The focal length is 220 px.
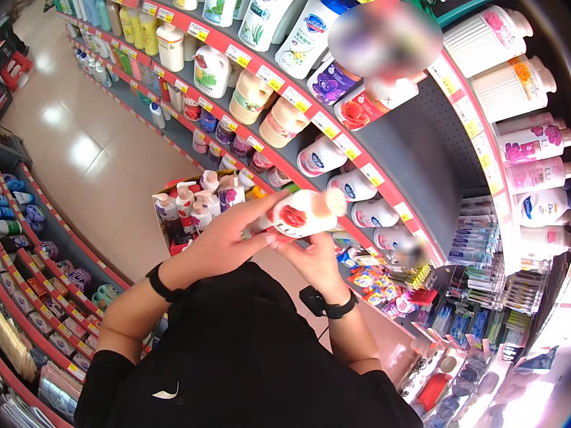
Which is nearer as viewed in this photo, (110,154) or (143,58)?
(143,58)

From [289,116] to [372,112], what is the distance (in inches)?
9.75

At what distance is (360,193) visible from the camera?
636 millimetres

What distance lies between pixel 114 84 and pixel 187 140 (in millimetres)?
765

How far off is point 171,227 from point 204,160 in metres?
0.612

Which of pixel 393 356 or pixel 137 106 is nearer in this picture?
pixel 137 106

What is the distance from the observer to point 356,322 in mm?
354

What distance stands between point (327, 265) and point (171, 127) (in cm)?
123.4

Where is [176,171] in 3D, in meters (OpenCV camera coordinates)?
(-0.644, -0.256, 1.177)

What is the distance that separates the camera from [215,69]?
480 mm

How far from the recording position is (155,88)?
752mm

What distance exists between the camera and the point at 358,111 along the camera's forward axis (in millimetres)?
370

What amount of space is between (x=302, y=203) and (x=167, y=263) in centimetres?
19.7

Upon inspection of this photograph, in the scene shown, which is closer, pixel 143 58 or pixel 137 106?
pixel 143 58

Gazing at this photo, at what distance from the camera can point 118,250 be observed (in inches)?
44.07

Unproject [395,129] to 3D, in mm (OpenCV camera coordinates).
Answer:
(284, -213, 480)

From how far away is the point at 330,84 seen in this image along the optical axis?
1.158 feet

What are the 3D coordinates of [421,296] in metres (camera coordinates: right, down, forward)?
(1.049, 0.620, 1.356)

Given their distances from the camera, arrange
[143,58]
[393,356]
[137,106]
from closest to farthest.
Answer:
[143,58]
[137,106]
[393,356]

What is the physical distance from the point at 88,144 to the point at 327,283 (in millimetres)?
1753

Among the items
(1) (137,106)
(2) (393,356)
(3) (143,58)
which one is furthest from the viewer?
(2) (393,356)

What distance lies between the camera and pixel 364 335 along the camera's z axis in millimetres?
354

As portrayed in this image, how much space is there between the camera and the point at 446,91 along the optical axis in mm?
197
